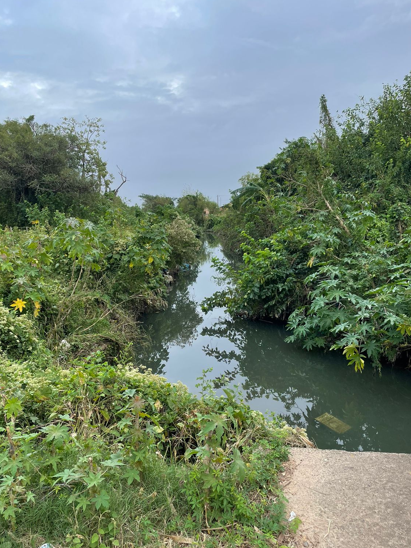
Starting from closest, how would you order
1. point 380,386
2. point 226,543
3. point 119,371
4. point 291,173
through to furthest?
1. point 226,543
2. point 119,371
3. point 380,386
4. point 291,173

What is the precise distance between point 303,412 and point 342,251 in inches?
125

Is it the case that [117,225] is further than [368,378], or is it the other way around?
[117,225]

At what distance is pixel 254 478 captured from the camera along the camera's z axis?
2441 millimetres

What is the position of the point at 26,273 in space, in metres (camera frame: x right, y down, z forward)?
(-2.53, -0.01, 4.86)

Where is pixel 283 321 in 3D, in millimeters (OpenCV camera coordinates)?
(1836, 1121, 8088)

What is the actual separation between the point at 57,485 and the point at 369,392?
435cm

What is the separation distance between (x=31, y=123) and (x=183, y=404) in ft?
51.1

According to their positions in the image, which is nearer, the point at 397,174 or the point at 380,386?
the point at 380,386

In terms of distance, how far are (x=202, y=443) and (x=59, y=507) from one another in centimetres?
119

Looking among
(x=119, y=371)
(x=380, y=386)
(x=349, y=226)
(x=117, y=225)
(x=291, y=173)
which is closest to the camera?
(x=119, y=371)

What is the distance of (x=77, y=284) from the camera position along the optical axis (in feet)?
17.9

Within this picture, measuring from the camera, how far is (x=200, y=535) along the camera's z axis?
200 centimetres

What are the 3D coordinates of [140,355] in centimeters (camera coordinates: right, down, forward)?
(-127, 160, 676)

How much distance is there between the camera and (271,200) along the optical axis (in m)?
12.1

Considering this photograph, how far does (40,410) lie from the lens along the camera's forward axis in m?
2.82

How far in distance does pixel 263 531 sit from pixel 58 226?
5.06 metres

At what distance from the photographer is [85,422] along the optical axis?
2630 millimetres

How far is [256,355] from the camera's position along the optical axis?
22.4ft

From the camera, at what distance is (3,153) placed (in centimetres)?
1235

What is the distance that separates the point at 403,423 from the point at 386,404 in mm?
430

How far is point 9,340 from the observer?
4.10 meters

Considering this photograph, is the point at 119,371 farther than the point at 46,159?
No
